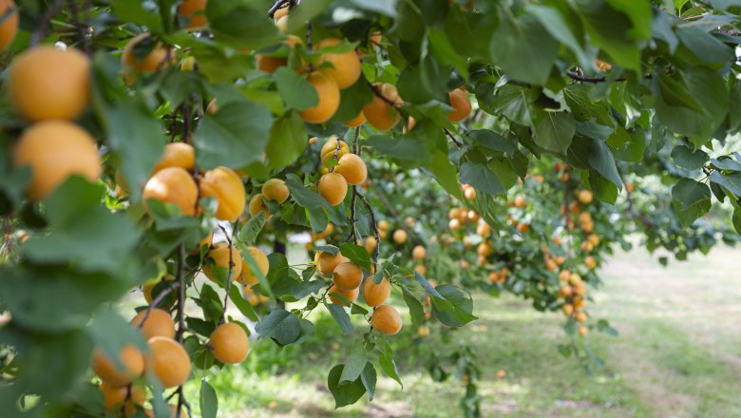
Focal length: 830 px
[request] Can I get the width of the apricot located at (x=55, y=156)?
Options: 4.3cm | 2.2cm
[reply] 4.3cm
[request] Next: overall length of the cluster of apricots located at (x=51, y=118).
Options: 14.5cm | 7.3cm
[reply] 7.3cm
[request] Can you tell how far the cluster of apricots located at (x=51, y=118) is from the camera?
Options: 24.0cm | 13.4cm | 42.9cm
[reply] 42.9cm
[request] The apricot located at (x=55, y=156) is how far from the cluster of apricots located at (x=51, y=118)?
Options: 2.6cm | 1.2cm | 5.5cm | 11.8cm
[reply] 2.6cm
